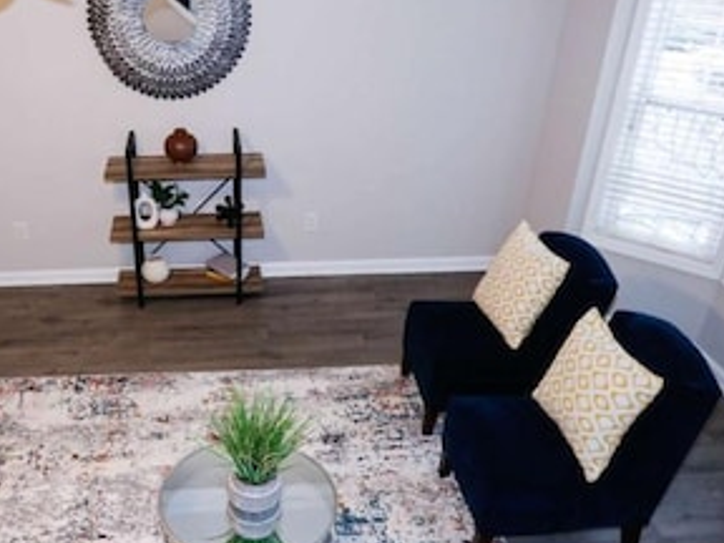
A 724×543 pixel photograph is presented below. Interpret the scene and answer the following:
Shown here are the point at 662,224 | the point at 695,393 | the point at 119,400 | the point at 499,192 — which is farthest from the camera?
the point at 499,192

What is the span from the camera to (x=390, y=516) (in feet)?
10.5

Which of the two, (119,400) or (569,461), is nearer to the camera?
(569,461)

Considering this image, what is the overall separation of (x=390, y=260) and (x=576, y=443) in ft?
8.44

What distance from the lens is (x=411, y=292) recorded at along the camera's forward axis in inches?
200

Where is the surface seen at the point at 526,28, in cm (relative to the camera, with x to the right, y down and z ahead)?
(95, -147, 480)

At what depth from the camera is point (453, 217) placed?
5.26 meters

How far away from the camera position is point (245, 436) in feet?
8.02

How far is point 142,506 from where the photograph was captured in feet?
10.1

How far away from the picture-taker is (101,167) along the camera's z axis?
15.0 ft

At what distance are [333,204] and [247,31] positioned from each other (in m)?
1.26

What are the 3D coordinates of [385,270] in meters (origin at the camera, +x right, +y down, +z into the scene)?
(0.13, 0.00, 5.31)

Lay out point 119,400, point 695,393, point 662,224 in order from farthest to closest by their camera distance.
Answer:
point 662,224, point 119,400, point 695,393

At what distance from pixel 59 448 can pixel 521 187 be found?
3.48 m

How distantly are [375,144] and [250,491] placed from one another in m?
2.97

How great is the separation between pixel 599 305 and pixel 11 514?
109 inches

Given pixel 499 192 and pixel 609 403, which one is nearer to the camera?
pixel 609 403

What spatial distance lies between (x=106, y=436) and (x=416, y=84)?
2.88 meters

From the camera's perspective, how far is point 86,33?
4224 millimetres

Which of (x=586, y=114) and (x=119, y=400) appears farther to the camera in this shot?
(x=586, y=114)

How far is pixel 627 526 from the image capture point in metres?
3.10

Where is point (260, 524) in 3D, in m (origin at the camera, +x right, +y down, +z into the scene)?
(-0.36, 0.89, 2.50)

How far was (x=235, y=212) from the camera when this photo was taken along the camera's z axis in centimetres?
459
